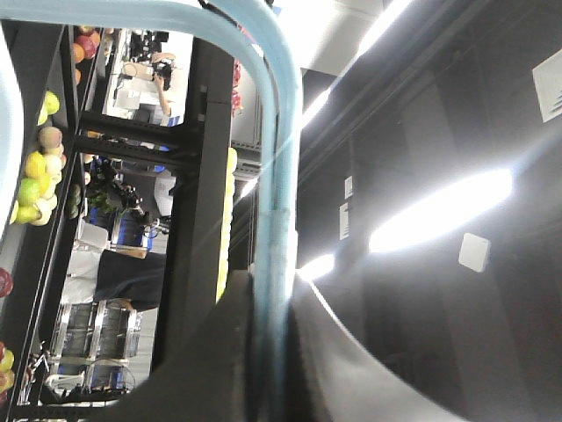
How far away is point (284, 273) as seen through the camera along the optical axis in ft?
0.36

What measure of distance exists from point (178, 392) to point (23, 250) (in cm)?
174.6

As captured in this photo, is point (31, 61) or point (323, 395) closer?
point (323, 395)

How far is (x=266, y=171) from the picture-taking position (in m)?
0.11

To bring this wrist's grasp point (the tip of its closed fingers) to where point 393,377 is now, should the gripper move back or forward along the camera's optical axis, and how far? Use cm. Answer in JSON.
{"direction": "back", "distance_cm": 4.8}

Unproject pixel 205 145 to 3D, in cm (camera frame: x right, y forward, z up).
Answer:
(-24.6, 164.3, 17.6)

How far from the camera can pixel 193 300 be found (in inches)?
56.12

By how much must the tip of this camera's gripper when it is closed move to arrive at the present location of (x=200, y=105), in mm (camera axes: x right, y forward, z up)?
(-289, 1670, 385)

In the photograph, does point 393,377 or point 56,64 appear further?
point 56,64

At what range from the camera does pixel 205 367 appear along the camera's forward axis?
72mm

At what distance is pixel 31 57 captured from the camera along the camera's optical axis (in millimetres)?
1174

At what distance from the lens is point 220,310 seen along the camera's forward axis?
9.2 centimetres

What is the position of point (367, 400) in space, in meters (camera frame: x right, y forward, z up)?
(0.014, 0.064, -0.031)

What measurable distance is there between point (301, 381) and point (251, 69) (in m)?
0.08

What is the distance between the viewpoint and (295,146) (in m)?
0.11

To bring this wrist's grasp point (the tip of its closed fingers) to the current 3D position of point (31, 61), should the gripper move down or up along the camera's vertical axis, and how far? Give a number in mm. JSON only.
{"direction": "up", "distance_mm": 378}

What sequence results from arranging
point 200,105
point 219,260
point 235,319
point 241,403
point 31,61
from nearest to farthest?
point 241,403 → point 235,319 → point 31,61 → point 219,260 → point 200,105

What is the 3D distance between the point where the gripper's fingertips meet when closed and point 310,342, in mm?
37

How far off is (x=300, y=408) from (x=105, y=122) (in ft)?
6.74

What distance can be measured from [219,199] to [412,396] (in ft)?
4.97

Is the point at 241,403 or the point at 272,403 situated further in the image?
the point at 272,403

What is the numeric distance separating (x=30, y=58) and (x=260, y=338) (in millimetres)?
1313

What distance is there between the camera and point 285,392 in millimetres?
98

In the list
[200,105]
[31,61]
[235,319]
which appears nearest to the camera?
[235,319]

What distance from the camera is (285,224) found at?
107mm

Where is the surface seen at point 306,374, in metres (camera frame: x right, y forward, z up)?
(0.007, 0.082, -0.034)

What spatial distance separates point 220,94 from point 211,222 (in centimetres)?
54.5
